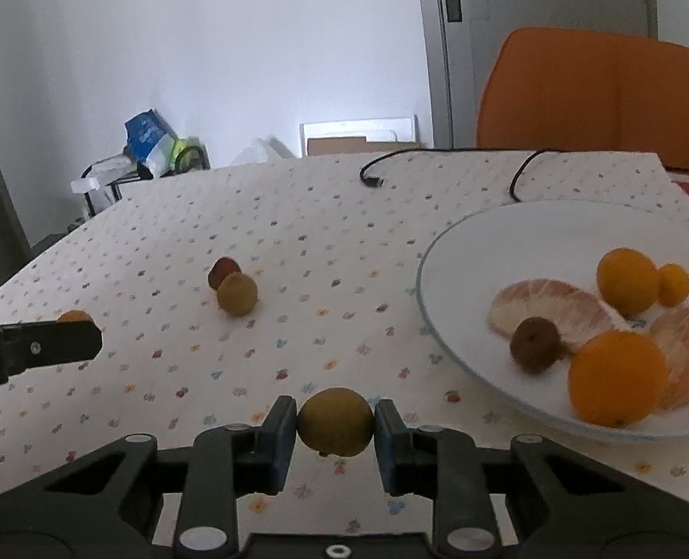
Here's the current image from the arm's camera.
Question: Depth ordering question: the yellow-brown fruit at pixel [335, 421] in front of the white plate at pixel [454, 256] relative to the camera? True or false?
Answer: True

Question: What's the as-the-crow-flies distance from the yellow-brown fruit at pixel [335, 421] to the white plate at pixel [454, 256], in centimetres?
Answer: Estimated: 15.4 cm.

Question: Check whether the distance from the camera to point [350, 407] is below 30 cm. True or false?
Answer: True

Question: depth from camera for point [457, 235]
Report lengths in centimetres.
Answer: The camera is 26.6 cm from point [457, 235].

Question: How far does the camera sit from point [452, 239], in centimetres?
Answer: 26.1 cm or so.

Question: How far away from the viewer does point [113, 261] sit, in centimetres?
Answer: It's about 39.7 cm away.

